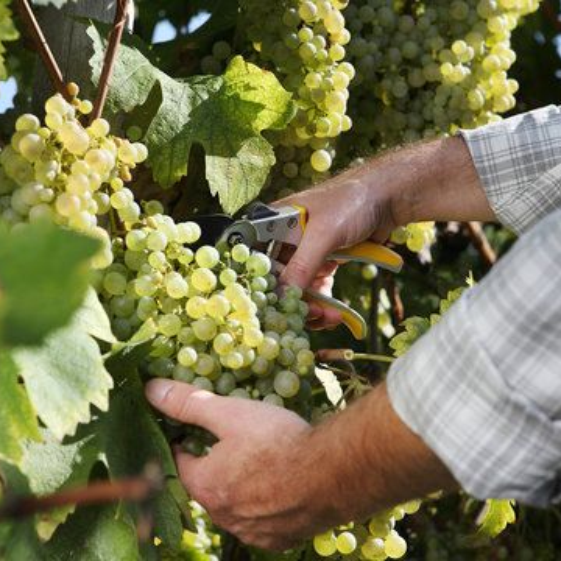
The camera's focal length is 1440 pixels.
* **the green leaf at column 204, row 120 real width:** 13.2 centimetres
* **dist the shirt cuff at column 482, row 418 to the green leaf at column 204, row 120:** 42.3 centimetres
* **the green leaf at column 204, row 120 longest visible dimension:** 18.5 centimetres
